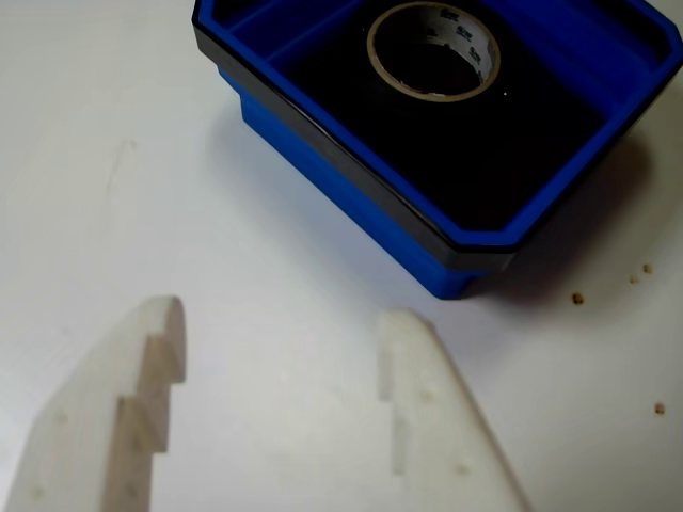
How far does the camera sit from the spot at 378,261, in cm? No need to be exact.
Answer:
23 centimeters.
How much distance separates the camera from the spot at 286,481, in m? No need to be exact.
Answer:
0.19 meters.
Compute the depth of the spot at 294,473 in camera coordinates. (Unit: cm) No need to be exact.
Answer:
19 centimeters.
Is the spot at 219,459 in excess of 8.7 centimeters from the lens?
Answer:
Yes.
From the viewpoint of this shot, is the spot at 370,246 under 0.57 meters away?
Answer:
Yes.
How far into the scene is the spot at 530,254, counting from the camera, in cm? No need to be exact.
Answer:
23 centimeters.
